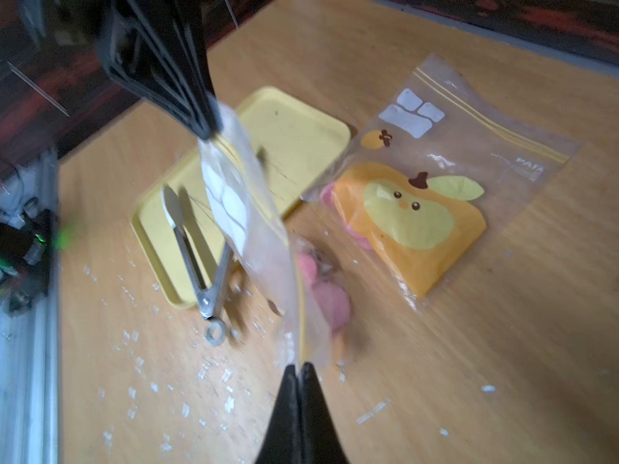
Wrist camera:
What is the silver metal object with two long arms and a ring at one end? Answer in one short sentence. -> It is a pair of metal tongs.
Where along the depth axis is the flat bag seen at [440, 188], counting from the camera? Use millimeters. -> 260
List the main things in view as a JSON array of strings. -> ["wooden table", "yellow tray", "metal tongs", "clear zip bag with a cartoon print", "clear zip bag held up by a black gripper", "black robot gripper"]
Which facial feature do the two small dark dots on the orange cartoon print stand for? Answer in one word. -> Eyes
